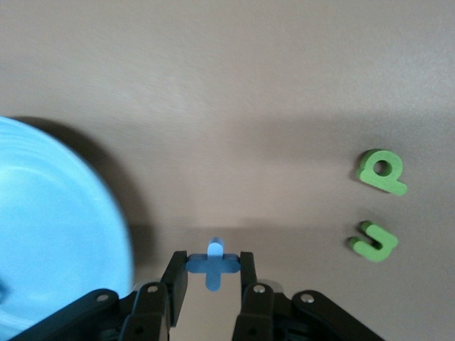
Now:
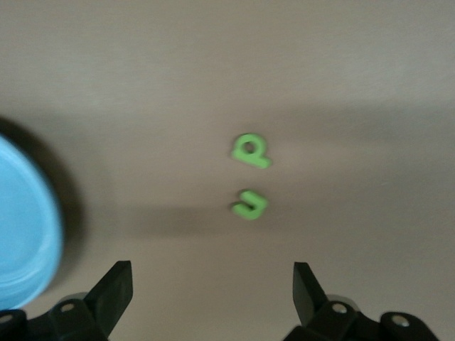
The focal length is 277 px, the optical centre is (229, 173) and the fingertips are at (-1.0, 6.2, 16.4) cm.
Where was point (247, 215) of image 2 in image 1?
[369, 255]
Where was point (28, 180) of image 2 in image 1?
[89, 195]
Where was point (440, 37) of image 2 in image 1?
out of view
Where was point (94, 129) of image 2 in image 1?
[177, 140]
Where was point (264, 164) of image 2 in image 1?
[399, 190]
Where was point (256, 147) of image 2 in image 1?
[391, 168]
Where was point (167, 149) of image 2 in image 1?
[270, 166]
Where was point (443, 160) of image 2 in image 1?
out of view
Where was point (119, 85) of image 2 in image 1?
[213, 86]
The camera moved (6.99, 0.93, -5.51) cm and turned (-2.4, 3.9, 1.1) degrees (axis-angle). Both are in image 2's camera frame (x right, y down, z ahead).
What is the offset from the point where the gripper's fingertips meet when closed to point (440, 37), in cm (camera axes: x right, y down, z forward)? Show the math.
Same point in image 1: out of view, so can't triangulate
Depth: about 21.6 cm
Right of the camera: about 16.6 cm
Down from the camera: about -10.8 cm
From the fingertips = (right, down, depth) - fingertips = (16.6, -10.8, 21.6) - (-1.0, 6.2, 16.4) = (17.6, -17.0, 5.2) cm
Would the fingertips close on that exact spot? no
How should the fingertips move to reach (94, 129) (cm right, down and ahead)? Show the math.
Same point in image 1: (177, 140)
Lens distortion: small
Corrected for the turn = (177, 140) rotated by (2.4, -3.9, -1.1) degrees = (156, 129)
Shift in x = 156 - 94 = 62 px
Pixels from centre = 156 - 229 = -73 px
Depth = (focal length * move right - pixels from centre * move ahead) / shift = (277 * 6.99 - (-73) * (-5.51)) / 62 = (1936.23 - 402.23) / 62 = 1534 / 62 = 24.7 cm
Right of the camera: about -12.3 cm
Down from the camera: about -4.0 cm
From the fingertips = (right, down, depth) - fingertips = (-12.3, -4.0, 24.7) - (-1.0, 6.2, 16.4) = (-11.3, -10.2, 8.3) cm
Would the fingertips close on that exact spot? no
